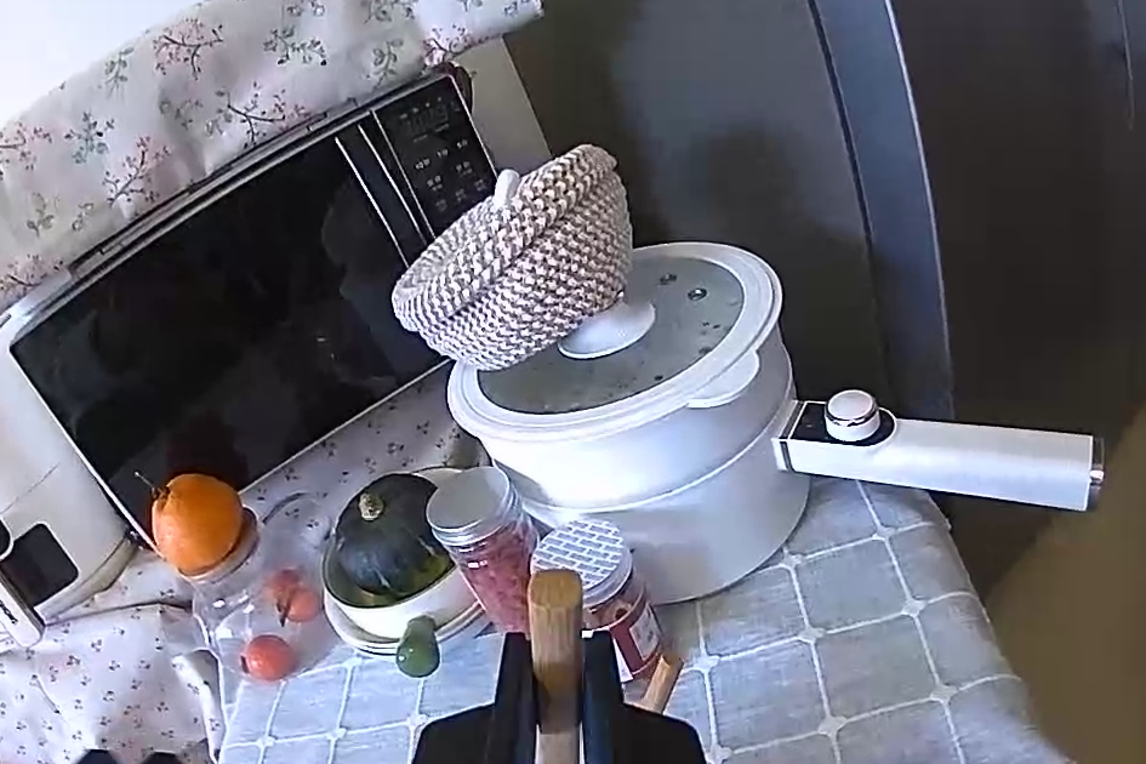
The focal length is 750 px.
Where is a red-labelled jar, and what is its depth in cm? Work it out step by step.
Pixel: (474, 512)
Opposite edges: (460, 570), (535, 528)
Span in the image = sqrt((535 - 460)**2 + (570 - 528)**2) = 86 px
True span ~ 5.6 cm
Distance from the camera = focal length * true span / span in the image = 750 * 5.6 / 86 = 48.8 cm
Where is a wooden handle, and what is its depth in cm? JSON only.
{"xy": [556, 594], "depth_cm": 12.5}
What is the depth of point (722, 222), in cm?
70.2
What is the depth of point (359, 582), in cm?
56.4
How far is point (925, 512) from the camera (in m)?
0.506
